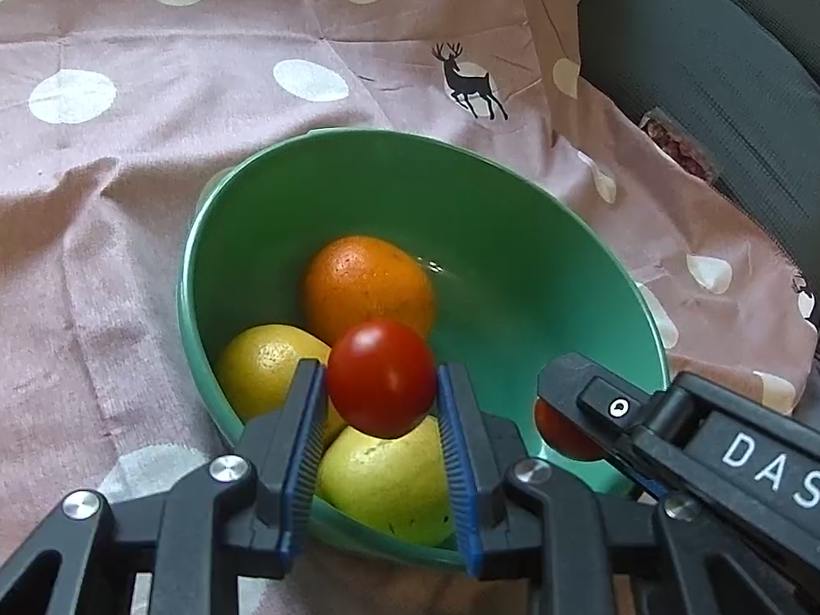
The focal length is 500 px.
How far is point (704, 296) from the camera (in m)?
0.446
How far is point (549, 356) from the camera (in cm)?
25.1
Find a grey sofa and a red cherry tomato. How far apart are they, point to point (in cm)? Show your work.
Grey sofa: at (753, 62), depth ≈ 54.7 cm
Red cherry tomato: at (380, 379), depth ≈ 11.0 cm
Offset in the image plane ≈ 61.7 cm
Depth offset = 54.7 - 11.0 = 43.7 cm
Straight-line distance = sqrt(offset in the image plane^2 + depth offset^2) = sqrt(61.7^2 + 43.7^2) = 75.6 cm
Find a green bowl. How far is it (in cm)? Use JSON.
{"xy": [510, 224], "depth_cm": 25.9}
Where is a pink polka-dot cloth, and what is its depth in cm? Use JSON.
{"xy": [144, 62], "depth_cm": 33.6}
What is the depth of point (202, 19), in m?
0.394
